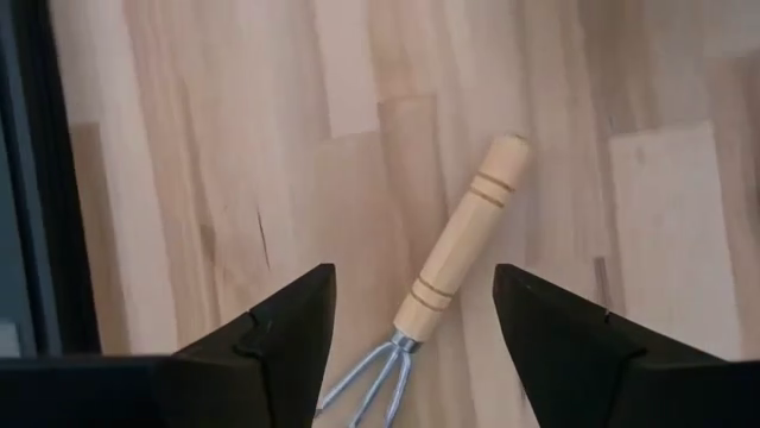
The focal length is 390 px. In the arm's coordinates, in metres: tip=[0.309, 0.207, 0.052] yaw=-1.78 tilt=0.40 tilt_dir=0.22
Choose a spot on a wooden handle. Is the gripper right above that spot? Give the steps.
Wooden handle: pixel (473, 220)
Spot straight below the gripper: (429, 264)
Gap right in the picture ≈ 0.018 m
Gap up in the picture ≈ 0.018 m
Picture right, in the arm's axes = (cos(yaw), sin(yaw)) = (cos(-1.78), sin(-1.78)) = (-0.208, -0.978)
Picture up, in the arm's axes = (-sin(yaw), cos(yaw)) = (0.978, -0.208)
Move = gap right × picture right + gap up × picture up = 0.018 × (-0.208, -0.978) + 0.018 × (0.978, -0.208) = (0.014, -0.021) m
Target = tip + move = (0.309, 0.207) + (0.014, -0.021) = (0.323, 0.186) m
Length of the move = √(0.014² + (-0.021)²) = 0.025 m
Lined up (within 0.02 m)? 0.025 ≥ 0.02, so no
